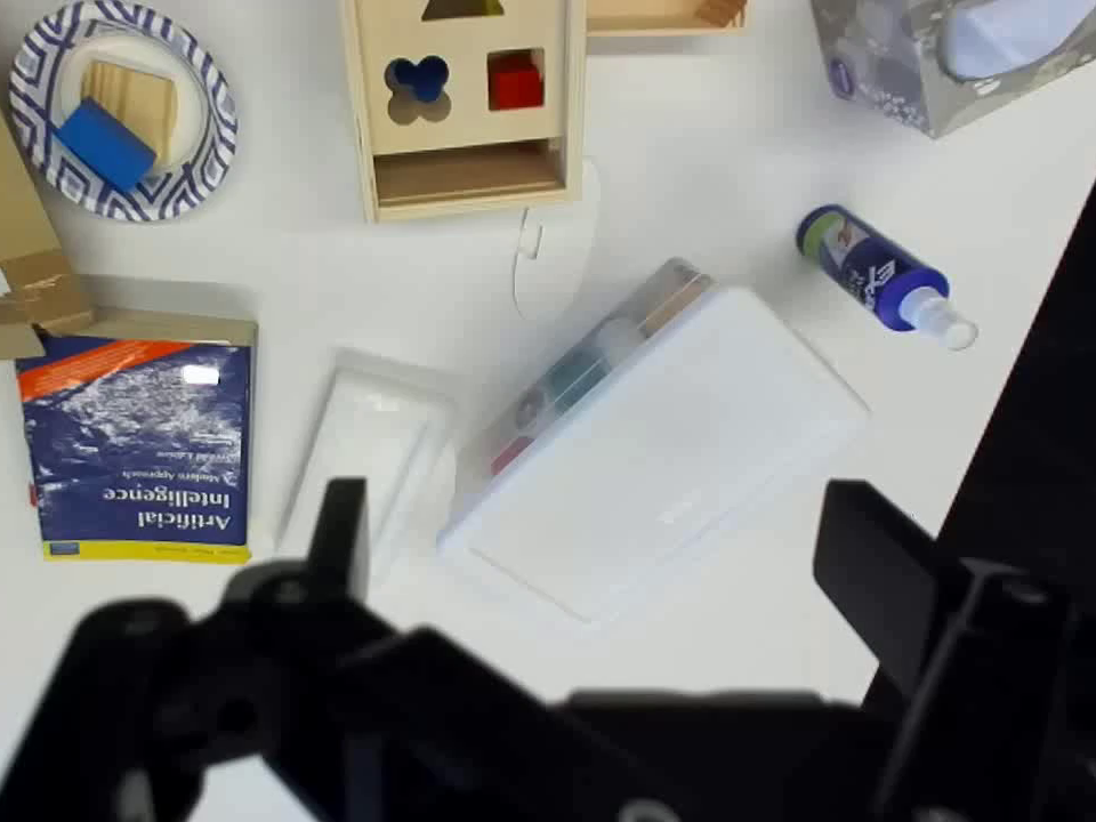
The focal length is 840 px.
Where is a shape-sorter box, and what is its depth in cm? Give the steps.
Pixel: (496, 133)
Opposite edges: (356, 110), (581, 110)
Size in the image = 581 − 356 = 225 px
Real size ≈ 13.6 cm
Distance from the camera = focal length × real size / size in the image = 840 × 13.6 / 225 = 50.8 cm
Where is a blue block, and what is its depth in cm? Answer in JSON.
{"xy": [107, 143], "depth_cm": 59.6}
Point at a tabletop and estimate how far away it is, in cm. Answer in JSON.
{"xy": [319, 267], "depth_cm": 70.0}
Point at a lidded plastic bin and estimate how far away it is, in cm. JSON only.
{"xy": [654, 457], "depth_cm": 63.4}
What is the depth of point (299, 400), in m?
0.769
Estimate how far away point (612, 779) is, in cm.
7.4
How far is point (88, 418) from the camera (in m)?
0.702
